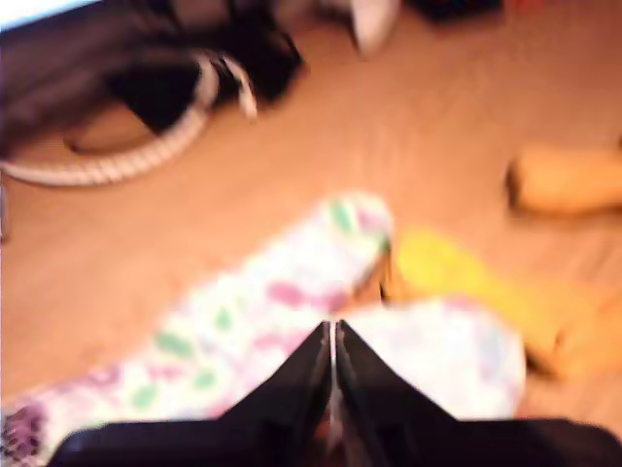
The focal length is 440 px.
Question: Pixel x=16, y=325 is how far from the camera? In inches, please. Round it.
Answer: 11

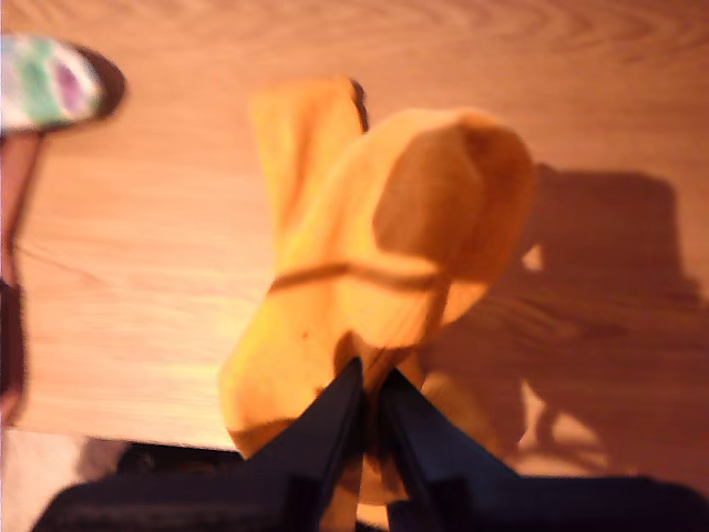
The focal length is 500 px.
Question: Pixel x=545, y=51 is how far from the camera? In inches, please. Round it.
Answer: 13

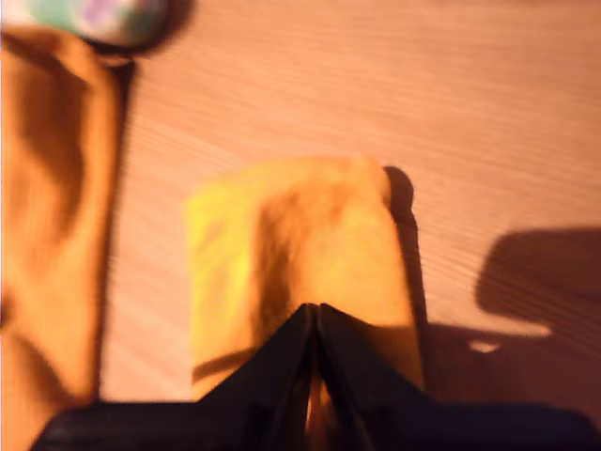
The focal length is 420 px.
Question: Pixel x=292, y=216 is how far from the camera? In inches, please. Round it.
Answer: 5

